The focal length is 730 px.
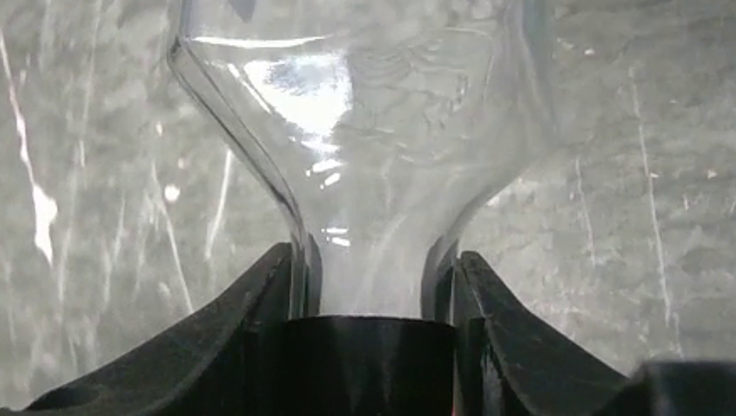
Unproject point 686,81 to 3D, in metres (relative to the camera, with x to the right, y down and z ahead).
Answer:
(0.103, -0.041, 0.228)

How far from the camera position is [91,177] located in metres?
0.35

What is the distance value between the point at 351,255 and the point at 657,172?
147mm

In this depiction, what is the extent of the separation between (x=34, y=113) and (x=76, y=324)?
0.347 feet

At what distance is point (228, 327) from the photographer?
0.326ft

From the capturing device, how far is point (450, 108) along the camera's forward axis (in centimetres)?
13.3

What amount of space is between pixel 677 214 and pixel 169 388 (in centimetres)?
20.5

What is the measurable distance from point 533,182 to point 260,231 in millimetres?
119

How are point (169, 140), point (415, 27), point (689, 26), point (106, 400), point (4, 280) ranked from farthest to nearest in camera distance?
point (4, 280) → point (169, 140) → point (689, 26) → point (415, 27) → point (106, 400)

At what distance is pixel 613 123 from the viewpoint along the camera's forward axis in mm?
241

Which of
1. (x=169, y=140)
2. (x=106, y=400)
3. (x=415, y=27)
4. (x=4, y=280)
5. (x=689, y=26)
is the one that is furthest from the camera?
(x=4, y=280)

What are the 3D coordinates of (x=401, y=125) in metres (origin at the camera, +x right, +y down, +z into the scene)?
(0.006, -0.015, 0.133)

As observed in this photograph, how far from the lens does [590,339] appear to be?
26.4cm

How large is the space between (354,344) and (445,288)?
2.3 centimetres

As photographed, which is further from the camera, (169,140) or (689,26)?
(169,140)

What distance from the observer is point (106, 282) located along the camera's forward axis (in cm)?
35.8

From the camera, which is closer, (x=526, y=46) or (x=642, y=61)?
(x=526, y=46)

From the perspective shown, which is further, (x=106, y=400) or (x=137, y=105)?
(x=137, y=105)

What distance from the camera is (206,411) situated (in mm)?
81

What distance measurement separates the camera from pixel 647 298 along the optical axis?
251mm

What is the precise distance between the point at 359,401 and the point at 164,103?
0.758 feet

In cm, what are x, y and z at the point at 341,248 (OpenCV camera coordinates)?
(-0.5, 0.7, 13.4)

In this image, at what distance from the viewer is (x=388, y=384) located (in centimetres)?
11.8
